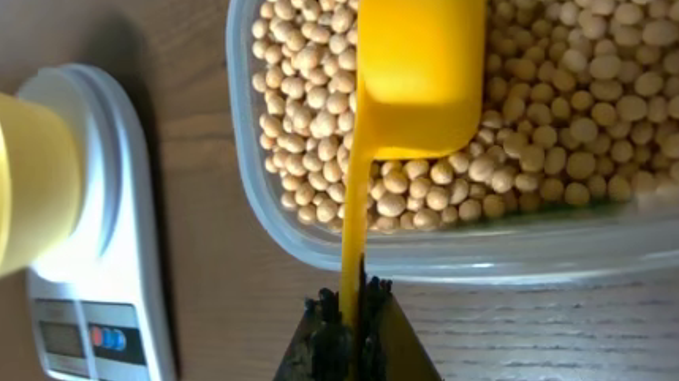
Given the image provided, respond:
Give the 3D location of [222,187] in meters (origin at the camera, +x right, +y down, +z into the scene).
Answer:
(-0.066, -0.002, 0.290)

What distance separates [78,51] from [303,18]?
0.289 metres

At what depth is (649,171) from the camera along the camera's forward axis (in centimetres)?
13.4

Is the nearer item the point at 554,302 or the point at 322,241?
the point at 322,241

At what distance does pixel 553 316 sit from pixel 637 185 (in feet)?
0.241

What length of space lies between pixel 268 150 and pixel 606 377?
13.9 centimetres

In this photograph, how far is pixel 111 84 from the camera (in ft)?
1.065

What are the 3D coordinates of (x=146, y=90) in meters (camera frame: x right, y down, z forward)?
(-0.125, -0.065, 0.328)

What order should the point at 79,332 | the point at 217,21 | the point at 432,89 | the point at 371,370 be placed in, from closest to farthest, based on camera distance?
the point at 371,370, the point at 432,89, the point at 217,21, the point at 79,332

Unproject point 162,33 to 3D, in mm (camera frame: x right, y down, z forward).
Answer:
(-112, -99, 317)

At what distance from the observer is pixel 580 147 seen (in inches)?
5.45

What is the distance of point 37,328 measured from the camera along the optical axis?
1.296 feet

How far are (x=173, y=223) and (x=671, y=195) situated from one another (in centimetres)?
26.7

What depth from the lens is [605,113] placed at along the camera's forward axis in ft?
0.438

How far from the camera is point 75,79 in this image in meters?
0.318

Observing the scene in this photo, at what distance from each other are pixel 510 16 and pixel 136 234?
247 millimetres

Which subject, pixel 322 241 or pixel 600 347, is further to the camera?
pixel 600 347

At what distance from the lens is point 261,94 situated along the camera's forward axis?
0.174 metres

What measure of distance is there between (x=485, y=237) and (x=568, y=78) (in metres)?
0.049

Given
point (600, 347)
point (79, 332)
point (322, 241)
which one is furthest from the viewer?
point (79, 332)

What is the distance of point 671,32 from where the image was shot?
0.124 meters

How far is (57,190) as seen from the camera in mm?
291

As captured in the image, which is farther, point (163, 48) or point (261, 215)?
point (163, 48)
